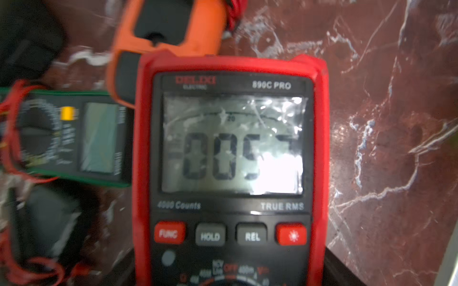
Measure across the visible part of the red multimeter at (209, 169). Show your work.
True size ≈ 7.4 cm
Edge pixels: (133, 168), (328, 171)
Apparent size = √((328 − 133)² + (171 − 168)²) = 195 px
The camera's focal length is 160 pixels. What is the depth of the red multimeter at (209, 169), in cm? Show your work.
Depth = focal length × true size ÷ apparent size = 160 × 7.4 ÷ 195 = 6.1 cm
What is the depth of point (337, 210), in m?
0.145
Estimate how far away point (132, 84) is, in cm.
12.0
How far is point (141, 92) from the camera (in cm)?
6.1
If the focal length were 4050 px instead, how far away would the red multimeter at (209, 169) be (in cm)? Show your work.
Depth = focal length × true size ÷ apparent size = 4050 × 7.4 ÷ 195 = 153.7 cm
